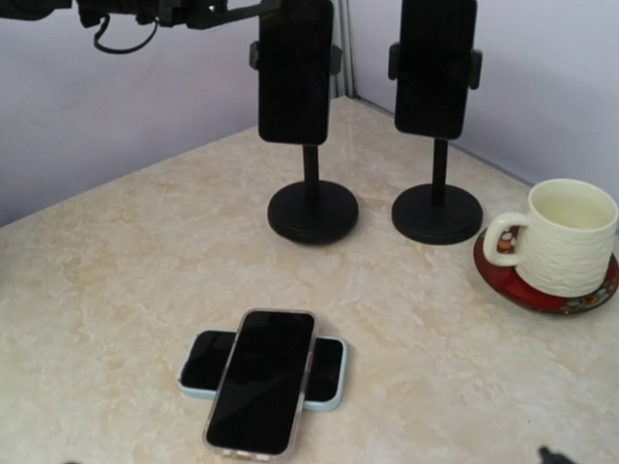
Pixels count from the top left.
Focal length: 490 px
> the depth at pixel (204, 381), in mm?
433 millimetres.
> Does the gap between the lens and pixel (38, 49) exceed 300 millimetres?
Yes.
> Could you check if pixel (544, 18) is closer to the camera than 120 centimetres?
Yes.
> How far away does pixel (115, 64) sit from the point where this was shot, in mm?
735 millimetres.
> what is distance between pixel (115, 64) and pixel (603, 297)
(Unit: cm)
74 centimetres.
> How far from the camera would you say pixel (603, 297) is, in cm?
45 centimetres.
